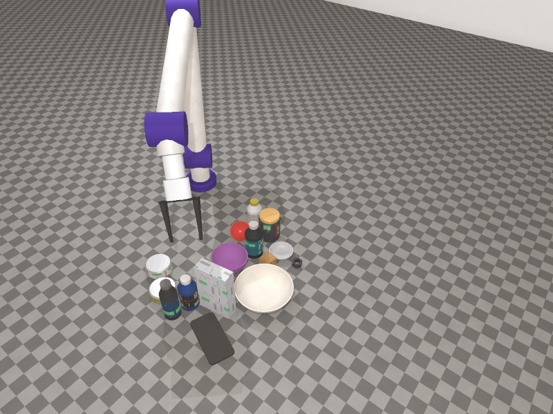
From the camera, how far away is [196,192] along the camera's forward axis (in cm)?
166.7

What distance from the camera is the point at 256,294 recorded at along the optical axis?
1292mm

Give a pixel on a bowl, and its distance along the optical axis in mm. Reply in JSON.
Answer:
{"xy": [281, 250], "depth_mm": 1434}

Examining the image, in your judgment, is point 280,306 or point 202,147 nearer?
point 280,306

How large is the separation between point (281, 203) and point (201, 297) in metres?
0.55

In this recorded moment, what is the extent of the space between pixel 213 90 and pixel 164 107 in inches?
50.63

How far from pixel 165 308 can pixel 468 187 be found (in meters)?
1.31

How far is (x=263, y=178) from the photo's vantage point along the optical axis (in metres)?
1.75

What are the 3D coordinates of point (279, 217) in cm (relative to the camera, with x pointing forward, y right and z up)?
(142.0, 1.1, -3.7)

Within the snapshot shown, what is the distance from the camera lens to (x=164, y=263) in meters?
1.34

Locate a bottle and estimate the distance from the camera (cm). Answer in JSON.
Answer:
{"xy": [254, 240], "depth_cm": 134.6}

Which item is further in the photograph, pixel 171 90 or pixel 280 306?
pixel 280 306

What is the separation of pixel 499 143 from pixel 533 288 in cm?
90.5

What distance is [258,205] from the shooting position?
1475mm

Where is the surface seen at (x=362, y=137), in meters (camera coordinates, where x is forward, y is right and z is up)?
(2.004, 0.421, 0.340)

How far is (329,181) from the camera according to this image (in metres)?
1.74

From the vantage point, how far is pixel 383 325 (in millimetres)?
1222

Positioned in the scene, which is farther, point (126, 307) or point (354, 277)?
point (354, 277)

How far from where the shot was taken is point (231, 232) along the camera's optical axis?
1435mm
